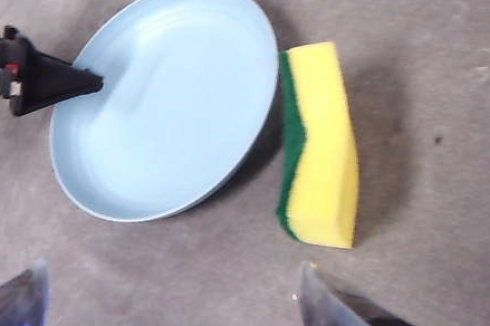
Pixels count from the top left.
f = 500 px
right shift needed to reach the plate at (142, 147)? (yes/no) No
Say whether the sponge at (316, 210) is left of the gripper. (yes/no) No
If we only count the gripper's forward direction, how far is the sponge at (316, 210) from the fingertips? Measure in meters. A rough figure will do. Close to 0.11 meters.
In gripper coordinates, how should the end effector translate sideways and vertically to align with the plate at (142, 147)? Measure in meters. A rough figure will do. In the gripper's own frame, pointing the fingers straight at the plate at (142, 147) calls for a shift of 0.03 meters left and 0.05 meters down.
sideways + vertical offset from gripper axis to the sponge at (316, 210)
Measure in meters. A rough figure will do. Move the gripper 0.07 meters right and 0.03 meters down.
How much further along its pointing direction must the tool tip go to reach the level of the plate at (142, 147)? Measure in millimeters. About 267 millimeters along the axis.
